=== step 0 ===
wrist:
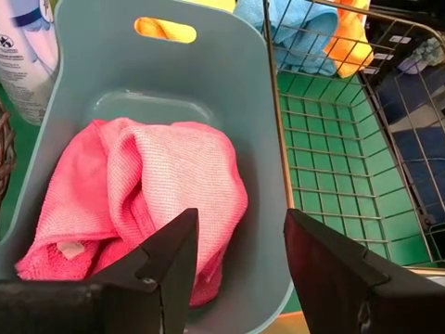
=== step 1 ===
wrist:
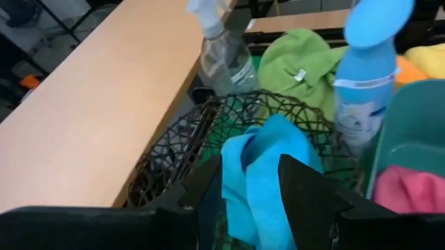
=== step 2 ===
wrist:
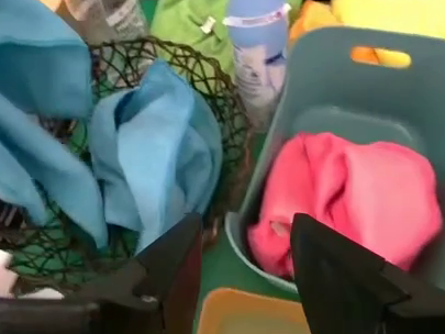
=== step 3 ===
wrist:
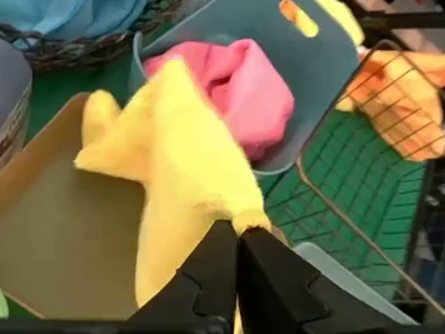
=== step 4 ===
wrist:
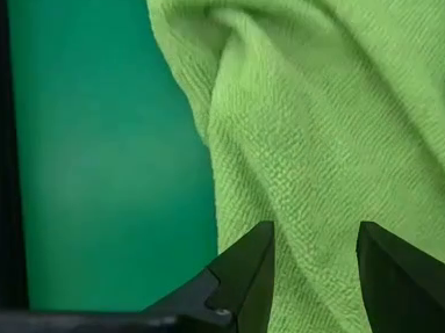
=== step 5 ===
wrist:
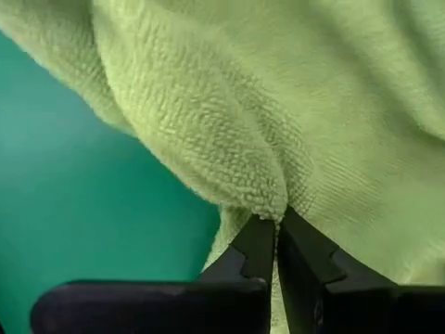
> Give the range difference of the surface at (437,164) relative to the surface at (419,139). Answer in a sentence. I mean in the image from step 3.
The additional distance from the camera to the surface at (437,164), beyond the surface at (419,139), is 23.9 cm.
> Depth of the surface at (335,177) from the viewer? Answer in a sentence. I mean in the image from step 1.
The estimated depth of the surface at (335,177) from the camera is 31.0 cm.
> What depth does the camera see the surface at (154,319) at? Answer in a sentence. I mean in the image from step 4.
The camera is separated from the surface at (154,319) by 3.6 cm.
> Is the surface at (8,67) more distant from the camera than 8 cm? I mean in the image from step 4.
yes
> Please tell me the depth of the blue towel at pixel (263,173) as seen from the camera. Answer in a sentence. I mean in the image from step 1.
From the look of it, the blue towel at pixel (263,173) is 26.4 cm from the camera.
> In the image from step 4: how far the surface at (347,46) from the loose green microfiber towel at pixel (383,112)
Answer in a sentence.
From the surface at (347,46) to the loose green microfiber towel at pixel (383,112) it is 3.0 cm.
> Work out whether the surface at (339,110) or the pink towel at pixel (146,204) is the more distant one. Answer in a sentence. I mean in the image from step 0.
Checking the surface at (339,110) against the pink towel at pixel (146,204), the farther from the camera turns out to be the surface at (339,110).
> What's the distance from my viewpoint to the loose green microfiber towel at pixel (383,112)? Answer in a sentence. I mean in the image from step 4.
The loose green microfiber towel at pixel (383,112) is at a depth of 14.0 cm.
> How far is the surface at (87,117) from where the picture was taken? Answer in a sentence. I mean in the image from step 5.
Along the camera's viewing axis, the surface at (87,117) is 11.2 cm out.
